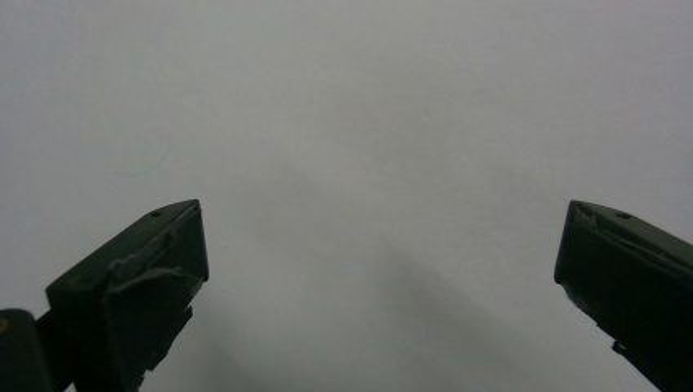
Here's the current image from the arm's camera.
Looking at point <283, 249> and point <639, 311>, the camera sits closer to point <639, 311>.
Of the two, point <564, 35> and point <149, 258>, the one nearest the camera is point <149, 258>.
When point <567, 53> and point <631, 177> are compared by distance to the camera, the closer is point <631, 177>.
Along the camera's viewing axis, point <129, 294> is 0.062 m out.
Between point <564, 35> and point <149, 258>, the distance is 0.224 m.
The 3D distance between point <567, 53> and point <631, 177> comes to 0.074 m.
